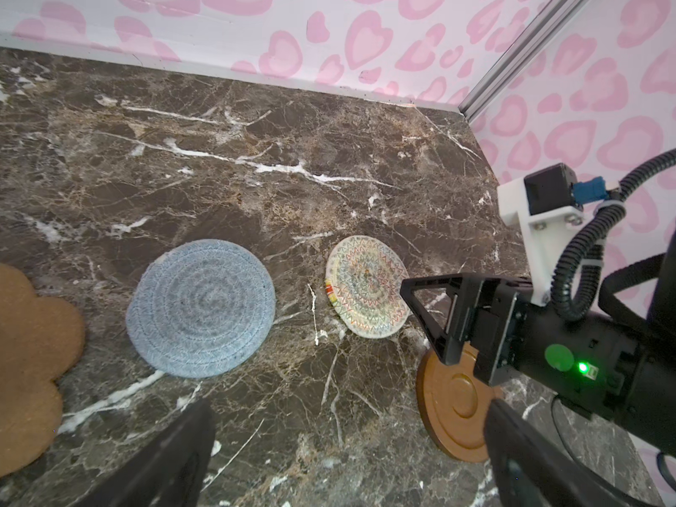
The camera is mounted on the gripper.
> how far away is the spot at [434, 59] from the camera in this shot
18.4 inches.
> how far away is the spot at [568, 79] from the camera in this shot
18.1 inches.
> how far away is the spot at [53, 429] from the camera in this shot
6.9 inches.
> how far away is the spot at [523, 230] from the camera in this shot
7.9 inches.
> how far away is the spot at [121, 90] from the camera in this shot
11.2 inches.
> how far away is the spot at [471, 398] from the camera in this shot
11.9 inches.
